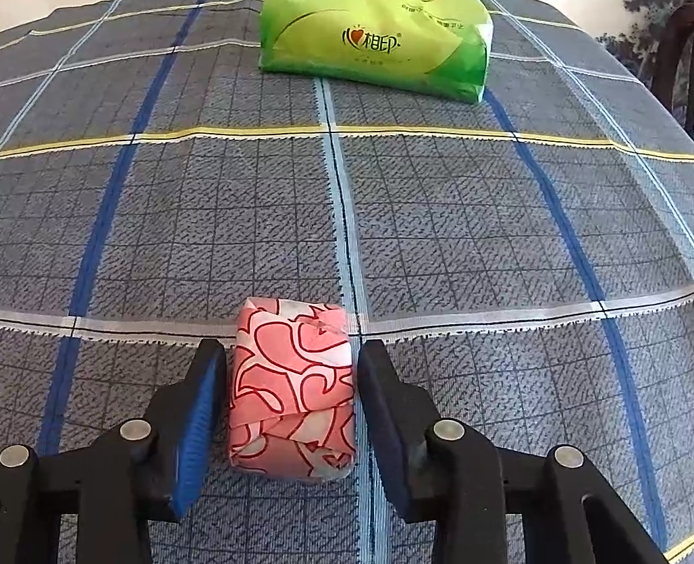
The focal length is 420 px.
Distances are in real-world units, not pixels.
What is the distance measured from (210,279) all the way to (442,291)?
8.5 centimetres

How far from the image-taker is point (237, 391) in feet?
0.321

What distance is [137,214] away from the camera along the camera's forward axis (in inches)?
6.32

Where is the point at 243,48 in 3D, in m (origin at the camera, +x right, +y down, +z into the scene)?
(-0.068, -0.160, 0.246)

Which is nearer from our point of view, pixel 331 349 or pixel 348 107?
pixel 331 349

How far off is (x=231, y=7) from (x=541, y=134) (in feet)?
0.903

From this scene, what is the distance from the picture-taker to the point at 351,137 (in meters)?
0.198

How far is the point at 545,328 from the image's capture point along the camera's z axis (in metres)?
0.146

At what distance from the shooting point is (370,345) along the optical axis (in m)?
0.113

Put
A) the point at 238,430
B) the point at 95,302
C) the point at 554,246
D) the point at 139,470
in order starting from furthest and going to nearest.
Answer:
the point at 554,246 > the point at 95,302 > the point at 238,430 > the point at 139,470

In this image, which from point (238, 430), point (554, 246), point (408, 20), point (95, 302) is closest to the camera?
point (238, 430)

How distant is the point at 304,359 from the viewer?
105 mm

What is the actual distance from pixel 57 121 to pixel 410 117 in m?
0.214

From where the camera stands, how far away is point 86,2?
43.0cm

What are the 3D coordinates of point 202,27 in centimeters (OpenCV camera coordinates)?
(-11.0, -20.2, 27.0)

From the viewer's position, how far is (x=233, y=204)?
166 mm

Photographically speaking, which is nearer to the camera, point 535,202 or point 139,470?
point 139,470

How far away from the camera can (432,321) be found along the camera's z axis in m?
0.145

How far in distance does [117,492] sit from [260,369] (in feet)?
0.160

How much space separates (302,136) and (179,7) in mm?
247

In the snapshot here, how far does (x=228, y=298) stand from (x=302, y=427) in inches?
2.52

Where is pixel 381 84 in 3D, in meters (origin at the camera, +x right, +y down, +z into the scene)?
(0.023, -0.114, 0.223)

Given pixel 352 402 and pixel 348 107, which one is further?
pixel 348 107
